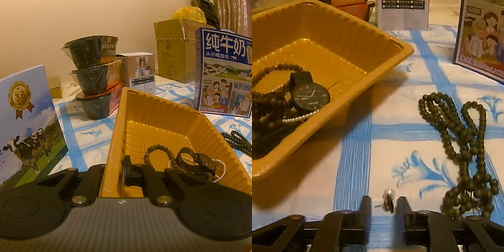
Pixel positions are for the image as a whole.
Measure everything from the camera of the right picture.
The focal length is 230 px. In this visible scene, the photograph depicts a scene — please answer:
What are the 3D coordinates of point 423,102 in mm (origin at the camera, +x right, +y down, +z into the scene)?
(55, -29, 273)

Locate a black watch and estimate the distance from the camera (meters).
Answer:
[311, 95], 0.239 meters

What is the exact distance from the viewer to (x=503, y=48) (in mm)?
312

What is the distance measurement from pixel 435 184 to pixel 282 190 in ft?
0.427

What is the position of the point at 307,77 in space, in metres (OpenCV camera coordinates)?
(-0.082, -0.058, 0.257)

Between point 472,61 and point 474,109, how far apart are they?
0.137 meters

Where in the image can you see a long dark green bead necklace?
[463,146]

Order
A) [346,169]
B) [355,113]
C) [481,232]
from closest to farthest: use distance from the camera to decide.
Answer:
1. [481,232]
2. [346,169]
3. [355,113]

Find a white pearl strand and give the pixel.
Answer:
(298, 118)

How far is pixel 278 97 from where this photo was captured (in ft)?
0.737

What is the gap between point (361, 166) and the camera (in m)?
0.200

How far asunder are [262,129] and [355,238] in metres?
0.177

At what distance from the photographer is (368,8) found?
1.780 feet

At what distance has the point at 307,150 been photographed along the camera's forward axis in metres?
0.217

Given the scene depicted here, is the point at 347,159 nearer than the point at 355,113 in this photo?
Yes

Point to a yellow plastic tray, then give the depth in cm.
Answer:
(353, 27), 32.4 cm

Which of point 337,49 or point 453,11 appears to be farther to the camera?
point 453,11

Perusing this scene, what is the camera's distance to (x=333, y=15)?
1.079ft

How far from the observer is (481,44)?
33.7cm

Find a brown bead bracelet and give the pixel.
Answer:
[261,79]

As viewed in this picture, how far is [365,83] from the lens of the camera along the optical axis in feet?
0.735

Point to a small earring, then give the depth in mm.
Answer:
[389,200], 171 mm

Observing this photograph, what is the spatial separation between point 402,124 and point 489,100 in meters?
0.135
